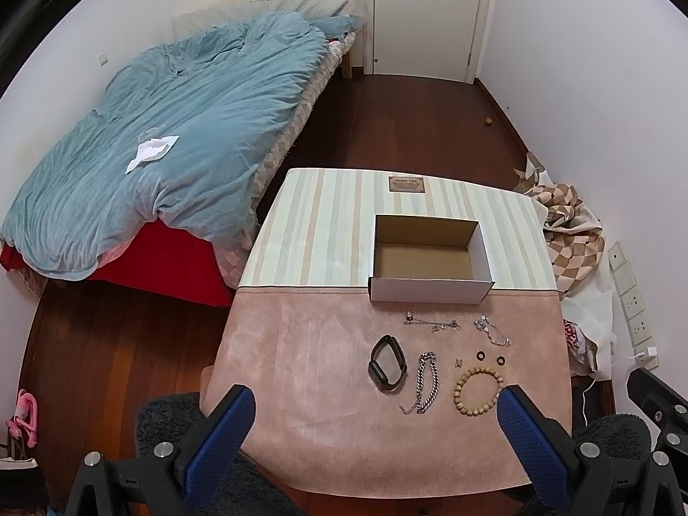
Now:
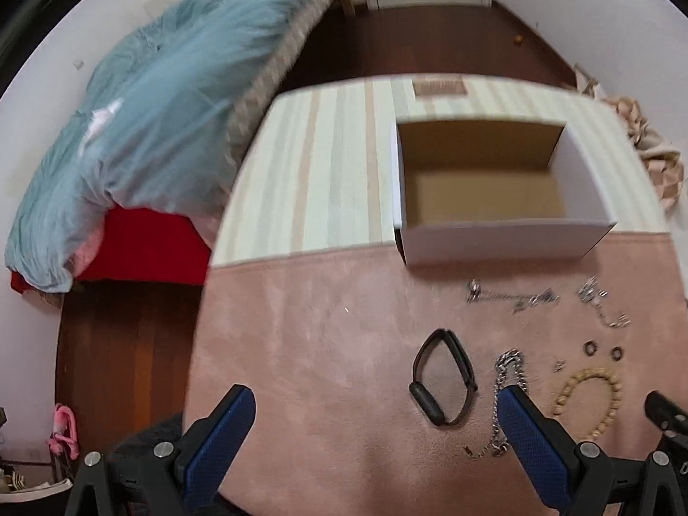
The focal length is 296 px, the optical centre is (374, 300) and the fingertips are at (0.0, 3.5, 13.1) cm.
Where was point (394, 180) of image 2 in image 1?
[370, 248]
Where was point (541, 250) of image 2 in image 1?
[451, 297]
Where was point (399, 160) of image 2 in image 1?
[374, 236]
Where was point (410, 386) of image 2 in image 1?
[370, 364]
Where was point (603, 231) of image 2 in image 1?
[488, 287]
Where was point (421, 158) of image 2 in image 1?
[387, 237]
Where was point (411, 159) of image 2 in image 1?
[380, 237]
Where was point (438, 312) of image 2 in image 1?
[387, 329]
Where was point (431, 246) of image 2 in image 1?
[386, 290]
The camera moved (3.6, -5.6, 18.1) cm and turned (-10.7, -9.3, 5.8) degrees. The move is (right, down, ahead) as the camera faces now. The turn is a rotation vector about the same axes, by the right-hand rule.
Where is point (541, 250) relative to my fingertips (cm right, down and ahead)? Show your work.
Same point in image 1: (451, 297)
Lens distortion: too large to triangulate
Estimated depth ≈ 22.8 cm
Right of the camera ≈ 14.7 cm
Down from the camera ≈ -4.4 cm
From the fingertips = (right, down, depth) - fingertips = (14.7, -4.4, 22.8) - (0.0, 3.5, 13.1) = (14.7, -7.9, 9.7) cm
Would closing now pinch that exact spot? no
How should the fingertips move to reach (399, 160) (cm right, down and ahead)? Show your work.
Same point in image 1: (374, 236)
Lens distortion: too large to triangulate
Estimated depth ≈ 22.4 cm
Right of the camera ≈ 2.1 cm
Down from the camera ≈ -11.6 cm
From the fingertips = (right, down, depth) - fingertips = (2.1, -11.6, 22.4) - (0.0, 3.5, 13.1) = (2.1, -15.1, 9.3) cm
Would closing now pinch that exact spot? no
